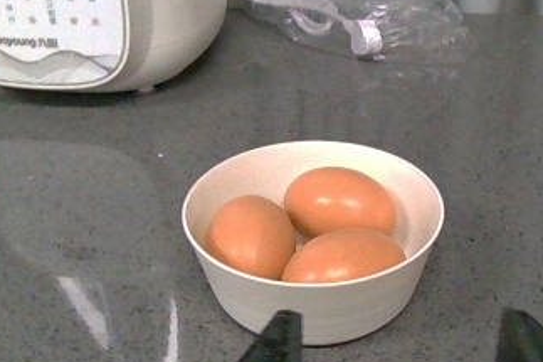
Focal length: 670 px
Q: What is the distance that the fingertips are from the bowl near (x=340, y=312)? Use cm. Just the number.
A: 17.7
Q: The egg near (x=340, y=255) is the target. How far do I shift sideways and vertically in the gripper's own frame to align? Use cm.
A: left: 0.5 and down: 9.9
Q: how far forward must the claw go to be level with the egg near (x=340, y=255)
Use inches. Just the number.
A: 6.0
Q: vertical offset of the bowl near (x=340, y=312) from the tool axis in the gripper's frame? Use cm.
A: down: 11.5
